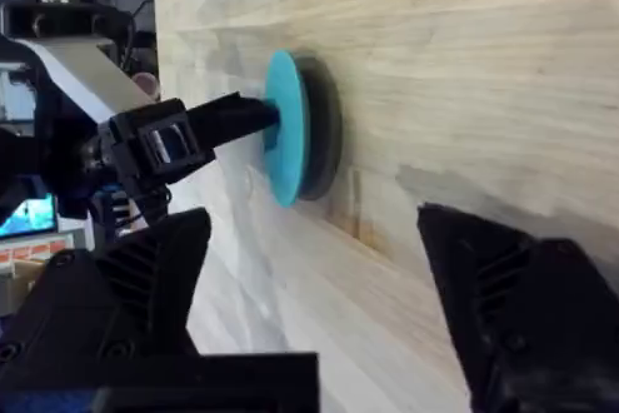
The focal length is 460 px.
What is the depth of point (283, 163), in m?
0.351
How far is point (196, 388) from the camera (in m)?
0.098
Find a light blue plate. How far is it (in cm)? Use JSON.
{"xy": [286, 138], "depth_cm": 34.3}
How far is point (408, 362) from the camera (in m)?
0.265
